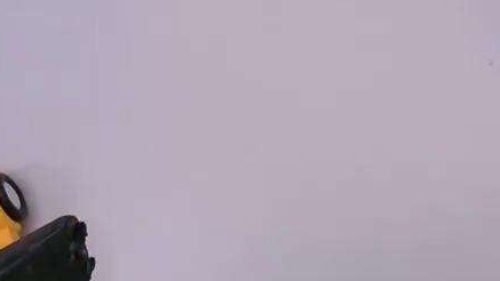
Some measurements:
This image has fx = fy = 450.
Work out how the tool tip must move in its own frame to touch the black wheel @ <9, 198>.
0.153m to the left; 0.085m down; 0.109m forward
